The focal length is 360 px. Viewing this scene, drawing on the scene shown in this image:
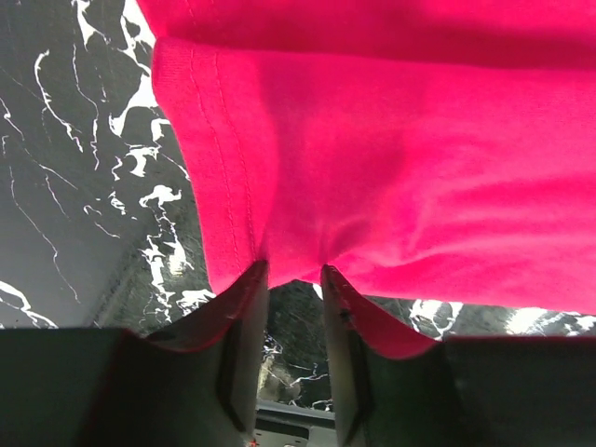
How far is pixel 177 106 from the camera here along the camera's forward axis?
118 millimetres

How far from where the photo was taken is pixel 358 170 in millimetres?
128

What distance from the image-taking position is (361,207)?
0.451 feet

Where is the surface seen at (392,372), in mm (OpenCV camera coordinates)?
(12, 18, 45)

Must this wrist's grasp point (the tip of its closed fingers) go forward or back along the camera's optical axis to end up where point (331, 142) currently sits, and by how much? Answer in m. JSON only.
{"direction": "back", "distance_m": 0.027}

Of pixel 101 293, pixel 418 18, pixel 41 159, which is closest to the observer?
pixel 418 18

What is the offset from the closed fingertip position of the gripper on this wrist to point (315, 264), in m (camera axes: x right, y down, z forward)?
(0.009, -0.003, 0.013)

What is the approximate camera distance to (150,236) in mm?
182

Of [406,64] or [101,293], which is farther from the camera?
[101,293]

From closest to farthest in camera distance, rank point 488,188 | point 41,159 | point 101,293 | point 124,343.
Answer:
point 124,343 < point 488,188 < point 41,159 < point 101,293

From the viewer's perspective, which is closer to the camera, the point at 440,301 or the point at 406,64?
the point at 406,64

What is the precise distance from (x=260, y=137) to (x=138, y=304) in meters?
0.163

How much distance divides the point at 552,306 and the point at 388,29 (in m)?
0.145

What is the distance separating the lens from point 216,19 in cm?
10.2

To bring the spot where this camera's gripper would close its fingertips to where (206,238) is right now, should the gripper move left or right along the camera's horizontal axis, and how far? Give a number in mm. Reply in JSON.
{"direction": "left", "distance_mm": 37}

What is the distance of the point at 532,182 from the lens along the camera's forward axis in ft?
0.406

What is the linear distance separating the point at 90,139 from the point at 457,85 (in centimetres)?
13.6

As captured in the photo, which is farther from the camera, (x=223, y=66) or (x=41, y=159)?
(x=41, y=159)

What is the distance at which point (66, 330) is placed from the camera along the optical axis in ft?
0.112

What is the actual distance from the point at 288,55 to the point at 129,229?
0.123 m

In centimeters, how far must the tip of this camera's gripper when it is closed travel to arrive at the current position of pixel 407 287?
5.5

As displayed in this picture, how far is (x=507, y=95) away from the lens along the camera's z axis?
0.102 m

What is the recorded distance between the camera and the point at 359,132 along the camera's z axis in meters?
0.118

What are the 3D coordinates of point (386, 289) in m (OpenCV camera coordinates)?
(0.041, 0.029, 0.170)

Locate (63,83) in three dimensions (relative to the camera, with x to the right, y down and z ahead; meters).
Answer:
(-0.085, -0.052, 0.129)

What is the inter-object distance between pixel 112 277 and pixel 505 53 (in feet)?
0.714

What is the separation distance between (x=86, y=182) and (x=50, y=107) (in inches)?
1.41
